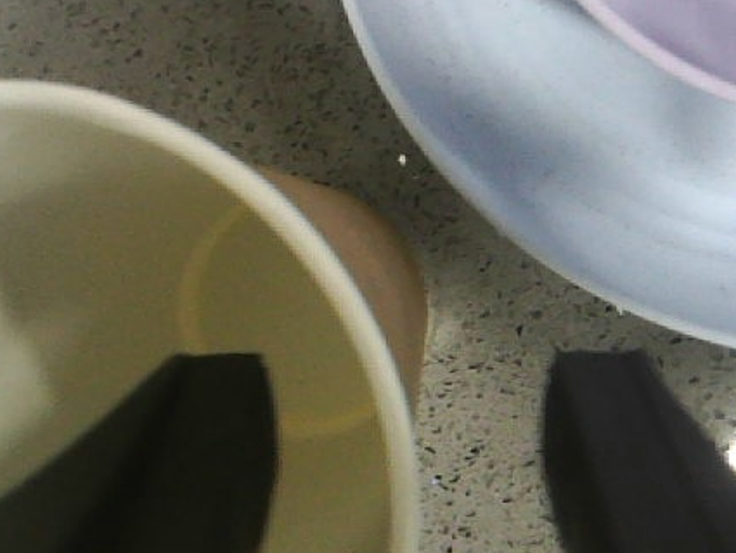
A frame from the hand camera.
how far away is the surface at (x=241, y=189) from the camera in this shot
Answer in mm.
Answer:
88 mm
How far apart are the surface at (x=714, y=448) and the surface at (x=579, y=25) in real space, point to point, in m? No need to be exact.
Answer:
0.13 m
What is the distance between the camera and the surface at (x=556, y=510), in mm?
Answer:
103 mm
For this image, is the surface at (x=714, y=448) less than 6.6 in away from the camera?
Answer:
yes
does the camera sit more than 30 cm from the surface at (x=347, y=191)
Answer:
no
